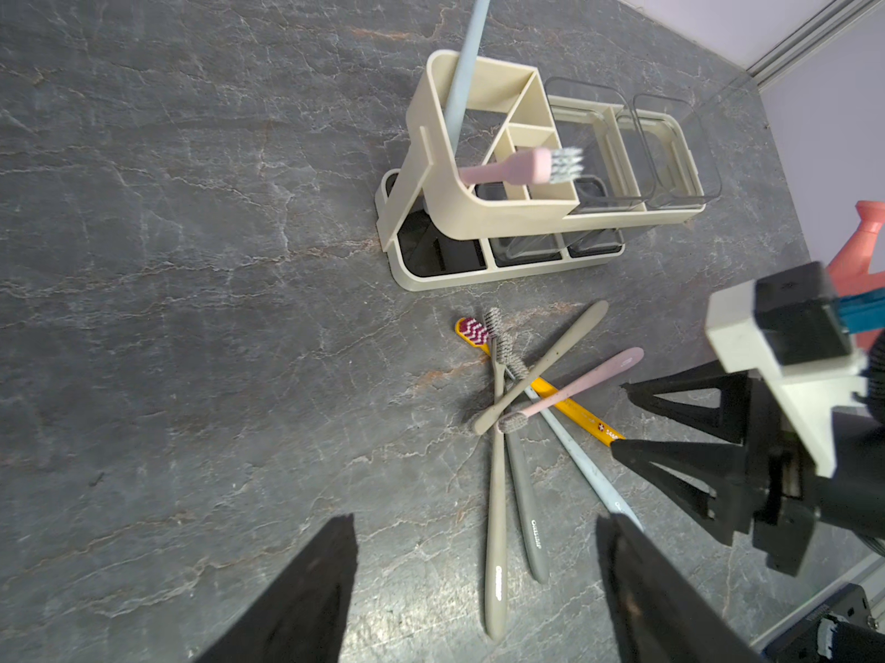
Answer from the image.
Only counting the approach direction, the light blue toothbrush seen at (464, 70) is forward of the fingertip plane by 15.9 centimeters.
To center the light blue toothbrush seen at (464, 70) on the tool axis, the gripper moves 0.3 centimeters left and 11.1 centimeters up.
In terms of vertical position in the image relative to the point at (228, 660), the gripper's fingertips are further up.
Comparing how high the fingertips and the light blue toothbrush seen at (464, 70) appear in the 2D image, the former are lower.
